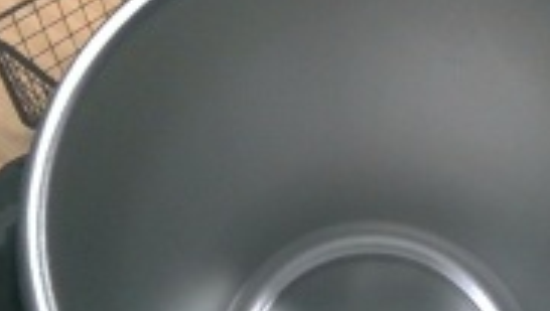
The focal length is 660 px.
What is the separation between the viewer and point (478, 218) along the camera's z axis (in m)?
0.11

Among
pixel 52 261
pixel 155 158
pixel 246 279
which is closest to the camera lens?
pixel 52 261

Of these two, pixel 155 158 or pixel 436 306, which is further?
pixel 436 306

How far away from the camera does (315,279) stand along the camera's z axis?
0.378ft

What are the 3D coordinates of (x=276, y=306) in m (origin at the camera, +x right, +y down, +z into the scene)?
(0.001, 0.025, 0.112)

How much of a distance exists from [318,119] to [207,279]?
0.096 feet

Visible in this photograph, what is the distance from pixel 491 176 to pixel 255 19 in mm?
44

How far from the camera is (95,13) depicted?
484mm

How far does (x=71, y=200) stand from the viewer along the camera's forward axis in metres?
0.07

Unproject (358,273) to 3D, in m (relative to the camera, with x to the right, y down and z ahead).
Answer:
(0.015, 0.021, 0.116)

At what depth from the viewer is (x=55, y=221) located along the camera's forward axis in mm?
70

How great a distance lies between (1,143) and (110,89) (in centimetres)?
35.7

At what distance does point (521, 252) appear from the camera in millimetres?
102

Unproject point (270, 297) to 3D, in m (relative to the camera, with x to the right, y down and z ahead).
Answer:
(0.000, 0.024, 0.112)

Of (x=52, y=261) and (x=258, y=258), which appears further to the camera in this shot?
(x=258, y=258)

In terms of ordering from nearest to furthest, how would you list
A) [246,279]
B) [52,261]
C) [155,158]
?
[52,261]
[155,158]
[246,279]

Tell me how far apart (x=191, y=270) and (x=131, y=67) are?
33 mm

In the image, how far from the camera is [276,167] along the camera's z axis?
4.03 inches

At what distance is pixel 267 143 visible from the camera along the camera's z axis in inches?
3.92

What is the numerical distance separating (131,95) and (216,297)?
37 mm

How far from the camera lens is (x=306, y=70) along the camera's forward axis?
9.5 centimetres

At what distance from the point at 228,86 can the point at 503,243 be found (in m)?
0.05

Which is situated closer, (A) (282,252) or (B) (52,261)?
(B) (52,261)
